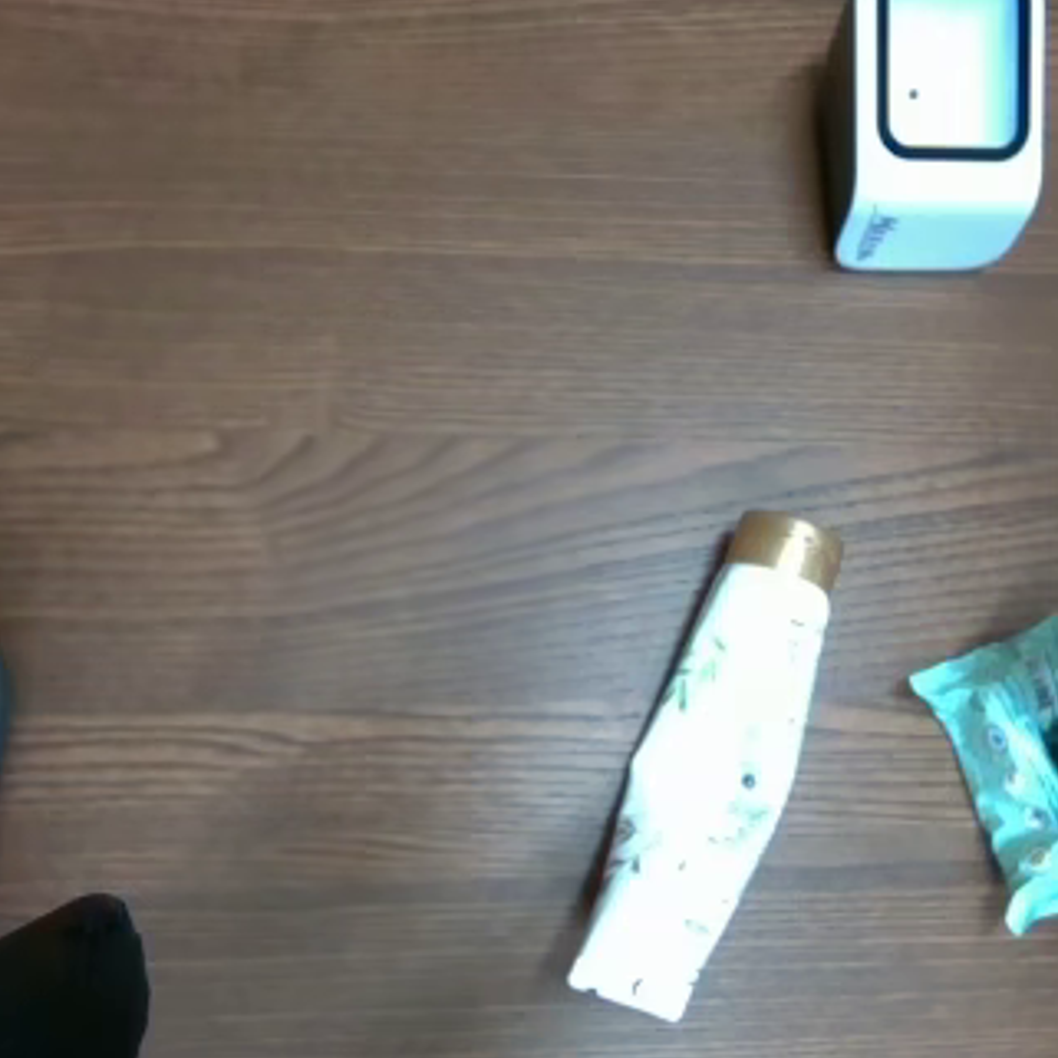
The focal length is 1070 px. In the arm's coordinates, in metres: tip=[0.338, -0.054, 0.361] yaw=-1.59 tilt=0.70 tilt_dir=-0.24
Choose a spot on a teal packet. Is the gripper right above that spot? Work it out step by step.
Teal packet: at (1000, 690)
Going straight down, the gripper lands at: (528, 851)
Error right in the picture ≈ 0.208 m
Error up in the picture ≈ 0.072 m
Picture right, in the arm's axes = (cos(yaw), sin(yaw)) = (cos(-1.59), sin(-1.59)) = (-0.019, -1.000)
Picture up, in the arm's axes = (-sin(yaw), cos(yaw)) = (1.000, -0.019)
Move = error right · picture right + error up · picture up = 0.208 · (-0.019, -1.000) + 0.072 · (1.000, -0.019) = (0.068, -0.209) m
Goal = tip + move = (0.338, -0.054) + (0.068, -0.209) = (0.406, -0.263) m
Distance to move = √(0.068² + (-0.209)²) = 0.220 m
Lined up (within 0.02 m)? 0.220 ≥ 0.02, so no
